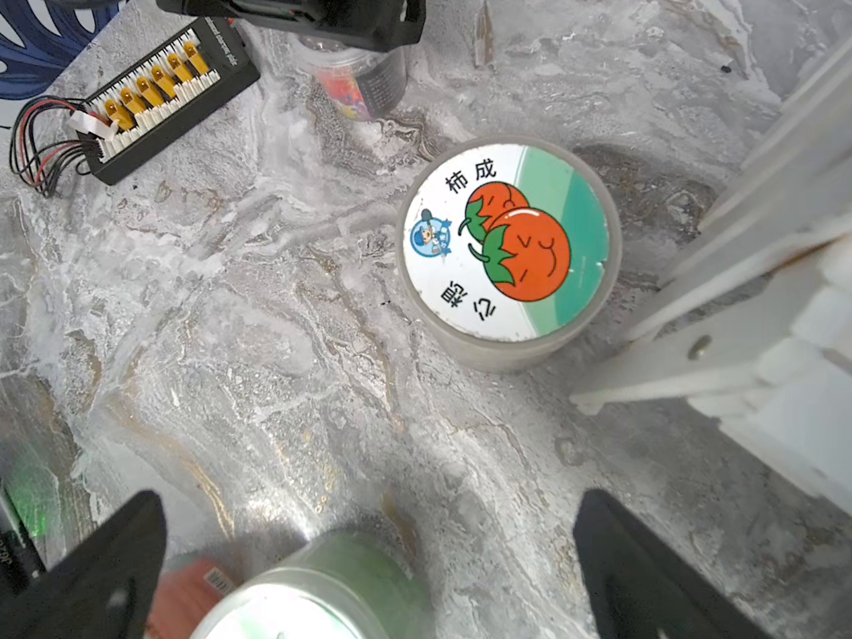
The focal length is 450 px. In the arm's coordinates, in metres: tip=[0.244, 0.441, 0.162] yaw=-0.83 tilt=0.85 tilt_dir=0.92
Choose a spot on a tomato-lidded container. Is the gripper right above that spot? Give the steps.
Tomato-lidded container: pixel (508, 243)
Spot straight below the gripper: (437, 477)
Error right in the image ≈ 0.038 m
Error up in the image ≈ 0.082 m
Image right, in the arm's axes = (cos(yaw), sin(yaw)) = (cos(-0.83), sin(-0.83)) = (0.675, -0.738)
Image up, in the arm's axes = (-sin(yaw), cos(yaw)) = (0.738, 0.675)
Move = error right × image right + error up × image up = 0.038 × (0.675, -0.738) + 0.082 × (0.738, 0.675) = (0.086, 0.027) m
New position = tip + move = (0.244, 0.441) + (0.086, 0.027) = (0.330, 0.468) m
Distance to move = √(0.086² + 0.027²) = 0.090 m
Lined up (within 0.02 m)? 0.090 ≥ 0.02, so no
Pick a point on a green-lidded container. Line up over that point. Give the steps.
Green-lidded container: pixel (308, 607)
Spot straight below the gripper: (437, 477)
Error right in the image ≈ -0.035 m
Error up in the image ≈ -0.033 m
Image right, in the arm's axes = (cos(yaw), sin(yaw)) = (cos(-0.83), sin(-0.83)) = (0.675, -0.738)
Image up, in the arm's axes = (-sin(yaw), cos(yaw)) = (0.738, 0.675)
Move = error right × image right + error up × image up = -0.035 × (0.675, -0.738) + (-0.033) × (0.738, 0.675) = (-0.048, 0.004) m
New position = tip + move = (0.244, 0.441) + (-0.048, 0.004) = (0.196, 0.445) m
Distance to move = √((-0.048)² + 0.004²) = 0.048 m
Already lined up (within 0.02 m)? 0.048 ≥ 0.02, so no
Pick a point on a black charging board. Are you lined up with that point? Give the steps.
Black charging board: pixel (162, 97)
Spot straight below the gripper: (437, 477)
Error right in the image ≈ -0.190 m
Error up in the image ≈ 0.239 m
Image right, in the arm's axes = (cos(yaw), sin(yaw)) = (cos(-0.83), sin(-0.83)) = (0.675, -0.738)
Image up, in the arm's axes = (-sin(yaw), cos(yaw)) = (0.738, 0.675)
Move = error right × image right + error up × image up = -0.190 × (0.675, -0.738) + 0.239 × (0.738, 0.675) = (0.048, 0.302) m
New position = tip + move = (0.244, 0.441) + (0.048, 0.302) = (0.292, 0.743) m
Distance to move = √(0.048² + 0.302²) = 0.306 m
Lined up (within 0.02 m)? 0.306 ≥ 0.02, so no
